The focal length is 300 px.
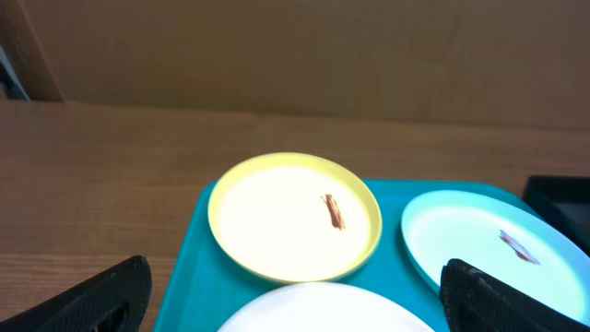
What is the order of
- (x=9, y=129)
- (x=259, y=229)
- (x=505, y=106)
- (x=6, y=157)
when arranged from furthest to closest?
1. (x=505, y=106)
2. (x=9, y=129)
3. (x=6, y=157)
4. (x=259, y=229)

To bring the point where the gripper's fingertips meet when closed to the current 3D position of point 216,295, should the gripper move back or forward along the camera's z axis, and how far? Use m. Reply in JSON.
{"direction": "forward", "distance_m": 0.165}

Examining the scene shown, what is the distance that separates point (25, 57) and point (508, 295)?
78.0 centimetres

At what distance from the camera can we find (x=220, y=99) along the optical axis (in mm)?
591

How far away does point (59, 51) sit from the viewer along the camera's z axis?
551mm

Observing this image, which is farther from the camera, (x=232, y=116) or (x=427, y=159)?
(x=232, y=116)

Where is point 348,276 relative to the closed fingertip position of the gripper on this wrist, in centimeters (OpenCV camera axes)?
(5.0, 7.0, 18.9)

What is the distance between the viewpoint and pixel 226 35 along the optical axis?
0.520m

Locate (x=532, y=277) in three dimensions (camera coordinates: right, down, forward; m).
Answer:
(0.235, 0.110, 0.295)

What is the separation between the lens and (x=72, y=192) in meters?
0.362

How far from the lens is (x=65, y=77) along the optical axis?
579mm

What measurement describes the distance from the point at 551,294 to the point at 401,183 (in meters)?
0.186

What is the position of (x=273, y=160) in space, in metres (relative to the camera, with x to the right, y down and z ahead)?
(-0.030, -0.009, 0.385)

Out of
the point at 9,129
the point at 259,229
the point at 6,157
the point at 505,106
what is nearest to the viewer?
the point at 259,229

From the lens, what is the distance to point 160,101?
594mm

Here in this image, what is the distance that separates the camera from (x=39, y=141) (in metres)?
0.455

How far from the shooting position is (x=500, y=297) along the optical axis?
0.228 ft

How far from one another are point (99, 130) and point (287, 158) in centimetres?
33.9

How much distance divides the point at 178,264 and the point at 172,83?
1.360 ft

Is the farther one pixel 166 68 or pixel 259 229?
pixel 166 68

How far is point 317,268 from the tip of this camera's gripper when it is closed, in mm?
201

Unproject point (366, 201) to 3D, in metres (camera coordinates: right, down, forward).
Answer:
(0.080, 0.040, 0.346)

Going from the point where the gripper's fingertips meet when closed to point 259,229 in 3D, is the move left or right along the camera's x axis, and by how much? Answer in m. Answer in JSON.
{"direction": "left", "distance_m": 0.039}

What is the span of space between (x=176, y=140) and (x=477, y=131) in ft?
1.870

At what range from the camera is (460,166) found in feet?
1.567

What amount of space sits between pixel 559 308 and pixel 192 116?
572 mm
